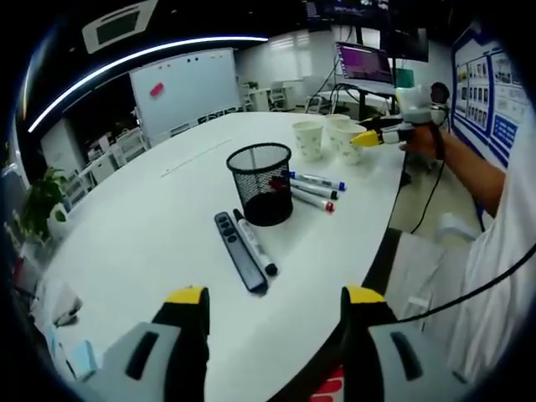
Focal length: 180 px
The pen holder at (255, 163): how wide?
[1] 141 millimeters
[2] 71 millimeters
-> 2
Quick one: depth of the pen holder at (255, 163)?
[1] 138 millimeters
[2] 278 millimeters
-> 2
